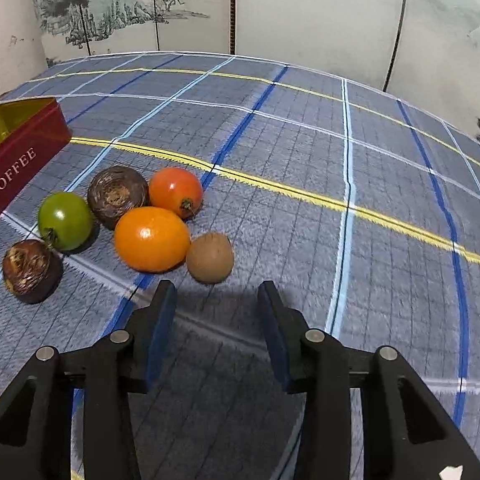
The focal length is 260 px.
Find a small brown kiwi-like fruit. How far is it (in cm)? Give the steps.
Position in the image: (209, 257)
Opposite edges: (210, 232), (210, 284)
Apparent size = 284 - 232 = 52 px
True size ~ 2.6 cm
Depth = focal length * true size / apparent size = 260 * 2.6 / 52 = 13.0 cm
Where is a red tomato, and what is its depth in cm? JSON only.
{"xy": [175, 192], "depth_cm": 14.4}
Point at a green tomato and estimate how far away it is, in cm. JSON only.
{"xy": [65, 221], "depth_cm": 12.6}
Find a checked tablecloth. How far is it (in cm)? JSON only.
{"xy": [300, 146], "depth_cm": 21.4}
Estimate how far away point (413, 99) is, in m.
0.522
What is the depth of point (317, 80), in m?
0.343
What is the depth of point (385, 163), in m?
0.203
